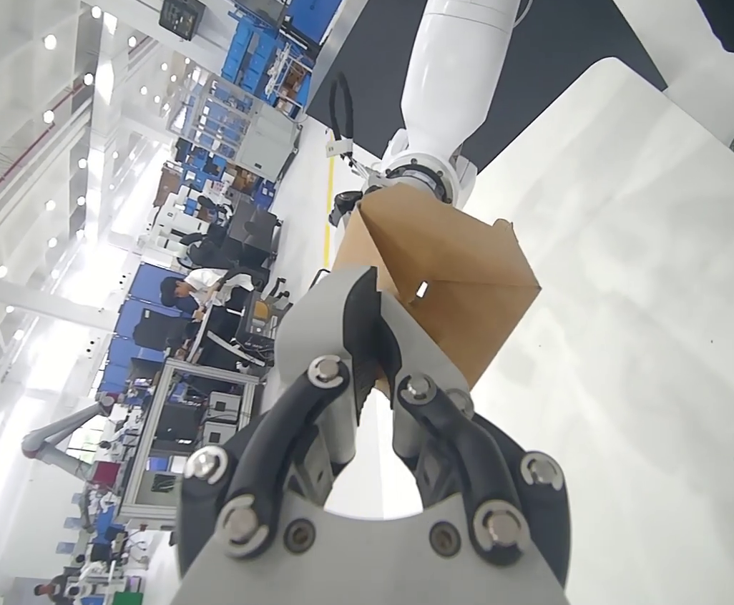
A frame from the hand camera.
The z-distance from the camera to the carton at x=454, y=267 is 0.15m.
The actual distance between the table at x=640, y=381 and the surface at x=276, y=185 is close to 6.31m.
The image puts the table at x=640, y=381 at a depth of 0.31m.
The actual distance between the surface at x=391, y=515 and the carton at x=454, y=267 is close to 0.52m.
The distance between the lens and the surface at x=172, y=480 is 2.61m.
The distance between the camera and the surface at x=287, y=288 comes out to 3.70m.
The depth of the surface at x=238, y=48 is 5.15m.
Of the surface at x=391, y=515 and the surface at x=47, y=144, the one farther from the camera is the surface at x=47, y=144.
